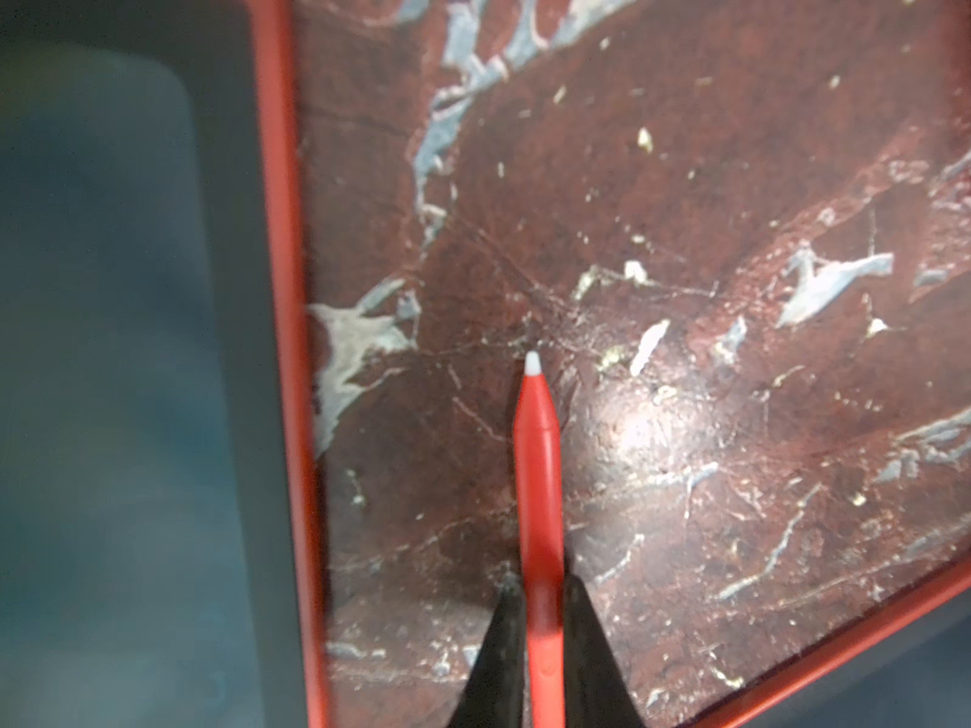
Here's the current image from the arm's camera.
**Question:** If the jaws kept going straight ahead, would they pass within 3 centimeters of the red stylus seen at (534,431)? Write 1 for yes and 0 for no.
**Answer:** 0

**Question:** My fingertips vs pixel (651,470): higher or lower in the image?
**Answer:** lower

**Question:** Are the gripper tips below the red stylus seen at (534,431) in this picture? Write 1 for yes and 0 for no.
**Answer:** 1

